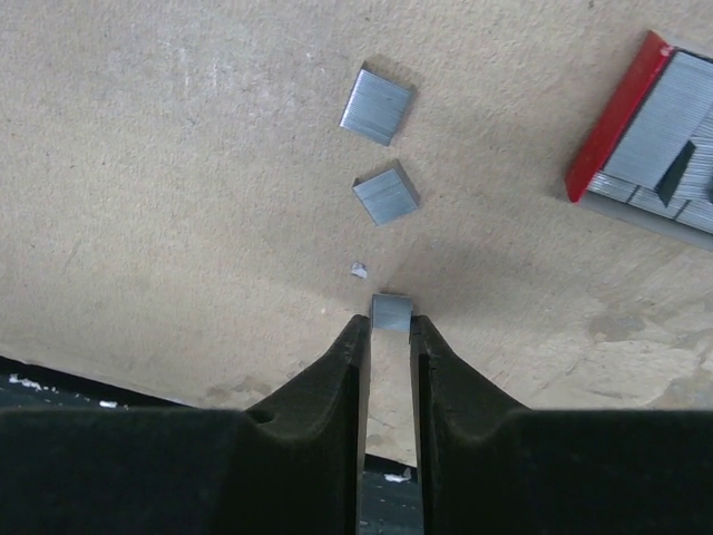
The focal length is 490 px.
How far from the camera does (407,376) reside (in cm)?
17.2

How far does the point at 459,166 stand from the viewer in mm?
121

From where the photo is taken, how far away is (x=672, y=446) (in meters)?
0.03

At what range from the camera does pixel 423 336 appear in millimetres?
121

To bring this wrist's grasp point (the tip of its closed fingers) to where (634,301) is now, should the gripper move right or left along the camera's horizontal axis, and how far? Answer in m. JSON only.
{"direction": "right", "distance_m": 0.071}

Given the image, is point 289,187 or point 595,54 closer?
point 595,54

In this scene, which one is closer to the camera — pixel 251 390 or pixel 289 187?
pixel 289 187

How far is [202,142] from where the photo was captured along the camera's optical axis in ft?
0.43

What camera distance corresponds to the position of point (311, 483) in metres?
0.05

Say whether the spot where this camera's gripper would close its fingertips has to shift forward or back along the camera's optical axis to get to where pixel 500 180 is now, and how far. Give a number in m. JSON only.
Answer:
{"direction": "back", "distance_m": 0.028}

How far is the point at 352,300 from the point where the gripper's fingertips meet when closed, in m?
0.01

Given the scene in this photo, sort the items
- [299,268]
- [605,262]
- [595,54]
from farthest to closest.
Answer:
1. [299,268]
2. [605,262]
3. [595,54]

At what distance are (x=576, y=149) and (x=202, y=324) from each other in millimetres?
133

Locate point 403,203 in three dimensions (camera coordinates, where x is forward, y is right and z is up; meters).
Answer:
(0.124, 0.012, 0.016)

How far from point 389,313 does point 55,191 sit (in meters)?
0.11

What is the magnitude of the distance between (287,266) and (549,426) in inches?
4.90

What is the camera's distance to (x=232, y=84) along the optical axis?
120 mm

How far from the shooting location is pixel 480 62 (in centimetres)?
10.5

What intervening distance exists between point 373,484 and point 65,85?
0.611 ft

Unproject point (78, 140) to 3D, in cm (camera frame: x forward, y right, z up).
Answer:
(13.8, -7.5, 3.4)

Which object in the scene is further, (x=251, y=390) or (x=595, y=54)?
(x=251, y=390)

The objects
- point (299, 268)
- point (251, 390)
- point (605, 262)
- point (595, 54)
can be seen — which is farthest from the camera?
point (251, 390)

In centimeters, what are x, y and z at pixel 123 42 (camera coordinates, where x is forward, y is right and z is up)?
(11.9, -5.5, 5.3)

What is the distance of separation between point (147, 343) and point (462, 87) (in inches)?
5.78

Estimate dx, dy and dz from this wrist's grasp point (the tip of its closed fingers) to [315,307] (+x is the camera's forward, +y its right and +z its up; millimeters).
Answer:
(11, -24, 5)

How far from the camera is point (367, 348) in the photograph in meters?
0.12

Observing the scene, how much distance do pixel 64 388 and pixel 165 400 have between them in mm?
44
